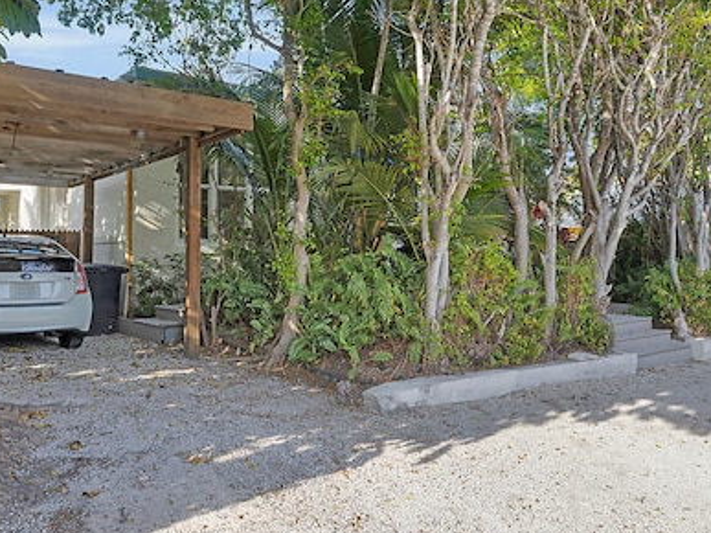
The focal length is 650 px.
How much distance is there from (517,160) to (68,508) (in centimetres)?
622

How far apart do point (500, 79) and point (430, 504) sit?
4.95 metres

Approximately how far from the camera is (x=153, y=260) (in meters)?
10.3

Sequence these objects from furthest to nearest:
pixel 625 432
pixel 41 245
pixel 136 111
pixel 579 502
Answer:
pixel 41 245, pixel 136 111, pixel 625 432, pixel 579 502

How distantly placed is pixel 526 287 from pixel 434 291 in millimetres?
1333

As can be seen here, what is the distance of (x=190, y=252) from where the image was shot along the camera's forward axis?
24.9 ft

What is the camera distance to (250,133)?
7.75 m

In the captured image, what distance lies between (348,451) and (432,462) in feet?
1.83

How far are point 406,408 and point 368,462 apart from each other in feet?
4.42

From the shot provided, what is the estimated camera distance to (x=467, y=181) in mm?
6391

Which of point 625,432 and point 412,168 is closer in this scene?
point 625,432

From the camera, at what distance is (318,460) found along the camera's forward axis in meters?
4.16

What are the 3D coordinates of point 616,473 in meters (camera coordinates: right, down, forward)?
(1.60, 1.27, 4.19)

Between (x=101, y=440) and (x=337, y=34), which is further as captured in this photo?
(x=337, y=34)

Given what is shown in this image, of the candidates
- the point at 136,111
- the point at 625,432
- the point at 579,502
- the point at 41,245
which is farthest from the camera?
the point at 41,245

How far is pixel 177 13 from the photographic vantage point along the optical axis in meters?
8.24

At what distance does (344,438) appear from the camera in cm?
463

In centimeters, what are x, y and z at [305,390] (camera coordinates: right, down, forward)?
(-47, 114, 600)

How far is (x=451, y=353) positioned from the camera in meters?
6.41

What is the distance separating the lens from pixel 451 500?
11.9ft

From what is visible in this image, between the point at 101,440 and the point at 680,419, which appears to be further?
the point at 680,419

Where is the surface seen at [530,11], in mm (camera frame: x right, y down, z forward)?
(1921, -2831, 7273)

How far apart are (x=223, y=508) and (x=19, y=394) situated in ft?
9.73
